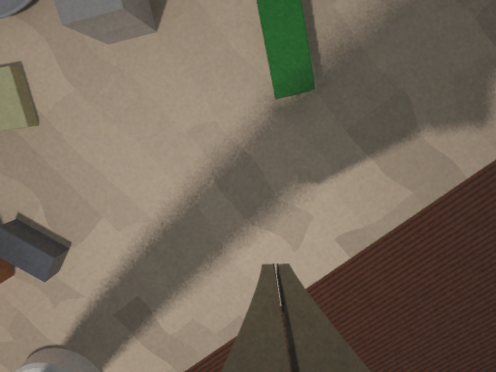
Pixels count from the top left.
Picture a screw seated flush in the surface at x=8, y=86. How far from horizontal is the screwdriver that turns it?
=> 90 degrees
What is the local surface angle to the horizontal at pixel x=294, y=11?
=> 0 degrees
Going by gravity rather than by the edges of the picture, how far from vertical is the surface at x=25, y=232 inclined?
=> 0 degrees
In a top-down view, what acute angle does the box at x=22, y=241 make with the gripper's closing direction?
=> 32 degrees
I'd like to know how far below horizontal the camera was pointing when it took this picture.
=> 75 degrees
